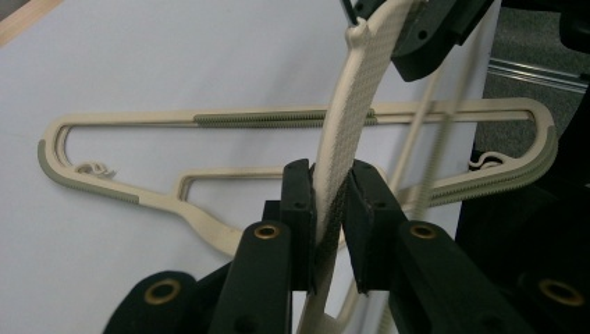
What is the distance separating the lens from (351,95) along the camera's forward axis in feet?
0.285

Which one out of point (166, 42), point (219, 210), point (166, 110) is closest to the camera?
point (219, 210)

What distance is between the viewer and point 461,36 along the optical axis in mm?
94

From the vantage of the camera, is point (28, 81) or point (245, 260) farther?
point (28, 81)

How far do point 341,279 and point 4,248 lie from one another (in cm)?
24.1

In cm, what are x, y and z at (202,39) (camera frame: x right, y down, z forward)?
(-9.9, -13.6, 32.0)

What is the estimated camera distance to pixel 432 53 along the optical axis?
0.297ft

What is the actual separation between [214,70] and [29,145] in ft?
0.577

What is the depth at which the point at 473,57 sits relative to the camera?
27.7 cm

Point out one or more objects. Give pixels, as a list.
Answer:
- flat hanger (278,121)

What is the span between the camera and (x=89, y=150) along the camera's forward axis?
0.257 meters

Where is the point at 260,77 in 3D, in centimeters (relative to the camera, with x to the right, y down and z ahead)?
(-3.2, -8.5, 28.5)

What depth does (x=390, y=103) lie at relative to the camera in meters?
0.253

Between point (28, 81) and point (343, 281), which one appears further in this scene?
point (28, 81)

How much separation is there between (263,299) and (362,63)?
6.7 cm

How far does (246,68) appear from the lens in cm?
29.2

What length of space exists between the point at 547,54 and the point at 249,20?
1.336 m

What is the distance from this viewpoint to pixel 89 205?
229 millimetres
